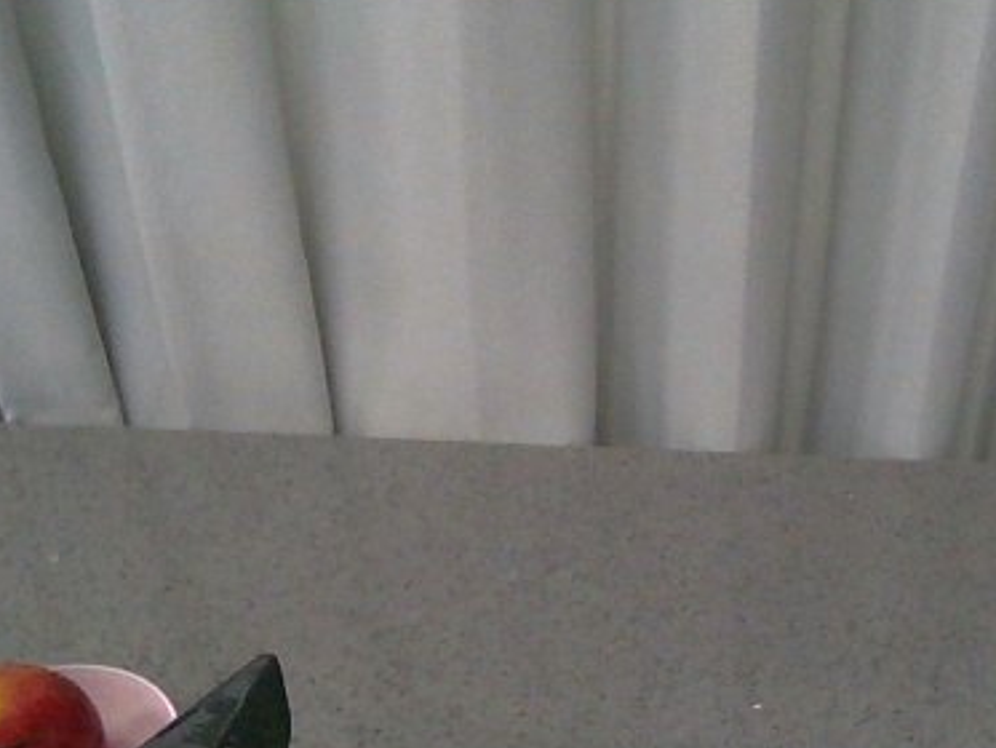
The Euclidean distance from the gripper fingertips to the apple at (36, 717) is 357 millimeters.
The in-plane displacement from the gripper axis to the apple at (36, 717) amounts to 215 millimeters to the left and 203 millimeters down.
